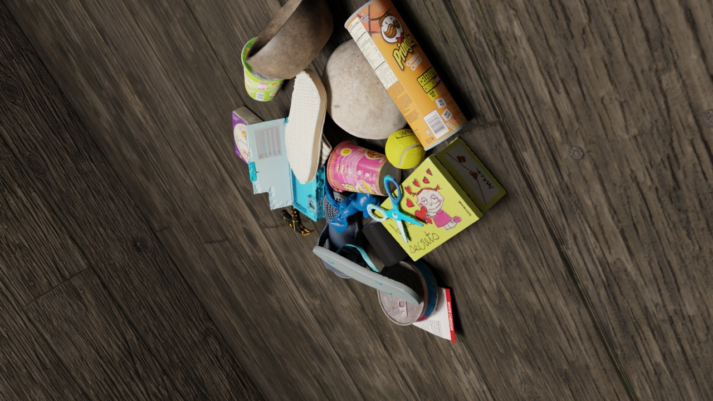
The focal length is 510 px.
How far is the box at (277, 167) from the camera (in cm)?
111.1
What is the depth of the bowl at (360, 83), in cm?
84.8
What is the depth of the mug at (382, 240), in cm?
101.1
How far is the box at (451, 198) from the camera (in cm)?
84.7
